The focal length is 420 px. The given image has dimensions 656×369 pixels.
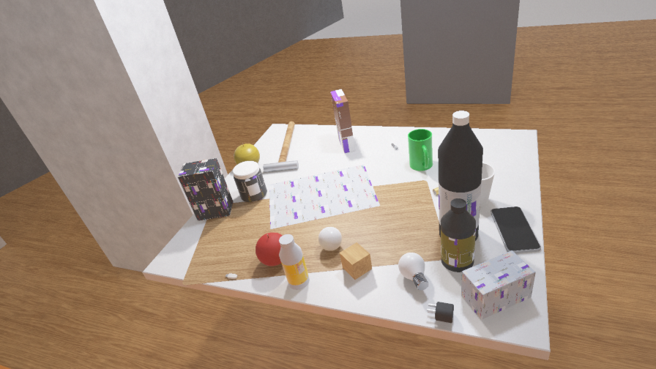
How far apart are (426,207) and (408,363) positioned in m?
0.936

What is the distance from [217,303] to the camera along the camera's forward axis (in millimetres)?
2148

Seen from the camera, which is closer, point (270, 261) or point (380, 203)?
point (270, 261)

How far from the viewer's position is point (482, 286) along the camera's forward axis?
0.765m

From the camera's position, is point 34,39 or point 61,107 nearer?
point 34,39

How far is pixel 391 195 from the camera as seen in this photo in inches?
44.96

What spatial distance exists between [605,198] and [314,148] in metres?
1.805

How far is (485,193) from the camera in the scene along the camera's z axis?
1010mm

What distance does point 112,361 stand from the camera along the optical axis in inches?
77.53

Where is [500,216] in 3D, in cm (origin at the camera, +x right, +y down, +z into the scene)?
(40.9, 7.6, 99.6)

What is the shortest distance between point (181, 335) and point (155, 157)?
88.4cm

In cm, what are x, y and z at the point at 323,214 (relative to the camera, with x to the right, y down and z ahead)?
(-1.3, 7.9, 112.4)

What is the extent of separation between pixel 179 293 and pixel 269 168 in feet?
4.196

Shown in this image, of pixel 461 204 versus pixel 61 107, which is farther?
pixel 61 107

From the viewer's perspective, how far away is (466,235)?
2.728 feet

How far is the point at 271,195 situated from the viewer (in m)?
1.235

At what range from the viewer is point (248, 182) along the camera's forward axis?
3.853 ft

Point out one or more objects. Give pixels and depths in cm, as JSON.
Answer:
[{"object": "hammer", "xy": [283, 154], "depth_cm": 136.7}, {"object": "box", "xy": [343, 121], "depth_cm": 128.9}, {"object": "bottle", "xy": [293, 263], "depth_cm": 87.9}]
